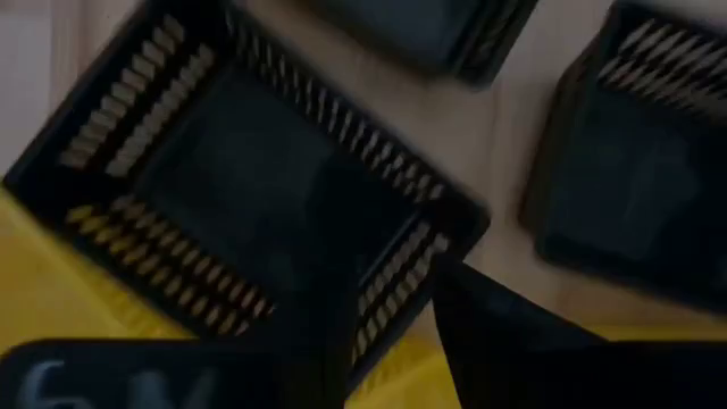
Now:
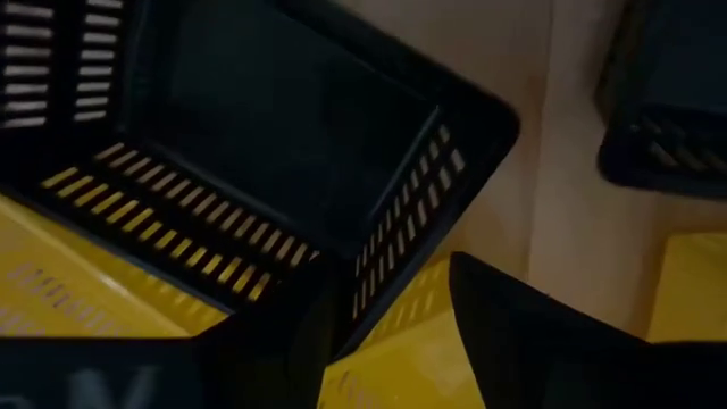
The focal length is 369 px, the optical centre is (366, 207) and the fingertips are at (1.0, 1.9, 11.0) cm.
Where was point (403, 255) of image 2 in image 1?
[396, 314]
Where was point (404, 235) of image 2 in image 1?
[394, 299]
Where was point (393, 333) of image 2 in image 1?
[389, 380]
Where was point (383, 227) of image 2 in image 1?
[374, 290]
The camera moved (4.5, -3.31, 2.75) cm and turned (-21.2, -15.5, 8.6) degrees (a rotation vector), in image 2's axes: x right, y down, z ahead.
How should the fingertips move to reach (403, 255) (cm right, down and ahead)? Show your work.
Same point in image 1: (396, 314)
Lens distortion: small
Corrected for the turn = (396, 314) rotated by (21.2, 15.5, -8.6) degrees = (505, 163)
Disparity in x = 505 − 403 = 102 px
Pixels from centre = 505 − 366 = 139 px
Depth = (focal length × move right − pixels from centre × move ahead) / disparity = (369 × 4.5 − 139 × 2.75) / 102 = (1660.5 − 382.25) / 102 = 1278.25 / 102 = 12.5 cm
Right of the camera = (x − centre x) × depth / focal length = (403 − 366) × 12.5 / 369 = 1.3 cm
Down from the camera = (y − centre y) × depth / focal length = (255 − 207) × 12.5 / 369 = 1.6 cm
Offset = (right, down, depth) − fingertips = (1.3, 1.6, 12.5) − (1.0, 1.9, 11.0) = (0.3, -0.3, 1.5) cm
Would the fingertips close on that exact spot? no
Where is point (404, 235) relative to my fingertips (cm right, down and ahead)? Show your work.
Same point in image 1: (394, 299)
Lens distortion: small
Corrected for the turn = (394, 299) rotated by (21.2, 15.5, -8.6) degrees = (502, 148)
Disparity in x = 502 − 404 = 98 px
Pixels from centre = 502 − 366 = 136 px
Depth = (focal length × move right − pixels from centre × move ahead) / disparity = (369 × 4.5 − 136 × 2.75) / 98 = (1660.5 − 374) / 98 = 1286.5 / 98 = 13.1 cm
Right of the camera = (x − centre x) × depth / focal length = (404 − 366) × 13.1 / 369 = 1.3 cm
Down from the camera = (y − centre y) × depth / focal length = (235 − 207) × 13.1 / 369 = 1.0 cm
Offset = (right, down, depth) − fingertips = (1.3, 1.0, 13.1) − (1.0, 1.9, 11.0) = (0.3, -0.9, 2.1) cm
Would the fingertips close on that exact spot? no
